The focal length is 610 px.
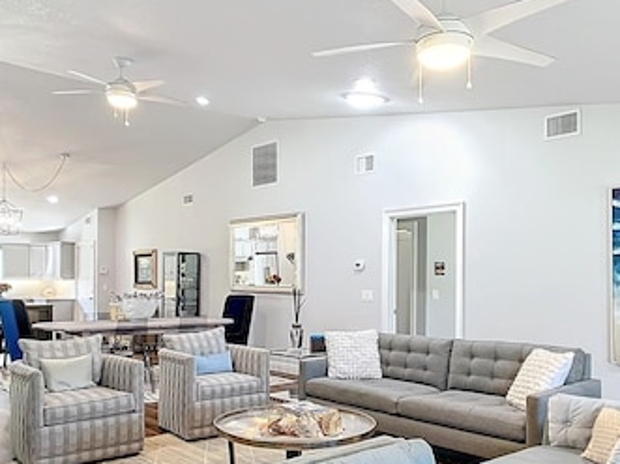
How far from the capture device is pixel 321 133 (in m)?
8.13

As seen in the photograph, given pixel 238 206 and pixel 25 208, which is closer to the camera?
pixel 238 206

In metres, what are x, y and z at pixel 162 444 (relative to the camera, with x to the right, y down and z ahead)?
(-1.21, 1.75, 4.93)

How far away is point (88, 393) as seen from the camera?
4559 mm

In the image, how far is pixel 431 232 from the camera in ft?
28.3

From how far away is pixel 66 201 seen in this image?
12.0 metres

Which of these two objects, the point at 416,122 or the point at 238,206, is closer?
the point at 416,122

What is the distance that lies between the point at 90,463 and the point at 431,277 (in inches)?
215

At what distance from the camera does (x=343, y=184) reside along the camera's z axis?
7.81 metres

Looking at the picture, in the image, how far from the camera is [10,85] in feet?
22.4

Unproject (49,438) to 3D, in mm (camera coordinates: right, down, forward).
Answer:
(-1809, 1444, 4181)

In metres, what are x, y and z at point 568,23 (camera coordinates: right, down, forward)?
(1.48, -1.18, 3.53)

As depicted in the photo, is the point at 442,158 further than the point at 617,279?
Yes

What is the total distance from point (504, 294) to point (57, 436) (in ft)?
13.8

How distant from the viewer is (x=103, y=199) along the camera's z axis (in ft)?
39.7

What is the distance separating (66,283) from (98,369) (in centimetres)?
957

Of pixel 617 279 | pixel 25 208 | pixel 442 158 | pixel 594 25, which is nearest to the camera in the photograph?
pixel 594 25

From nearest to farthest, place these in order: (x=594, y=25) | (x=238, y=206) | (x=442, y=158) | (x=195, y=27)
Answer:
1. (x=594, y=25)
2. (x=195, y=27)
3. (x=442, y=158)
4. (x=238, y=206)

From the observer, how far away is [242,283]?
9284 millimetres

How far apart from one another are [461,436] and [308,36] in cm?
299

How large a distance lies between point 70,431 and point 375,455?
9.38 feet

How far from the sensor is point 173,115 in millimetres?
8353

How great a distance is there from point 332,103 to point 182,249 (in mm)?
4919
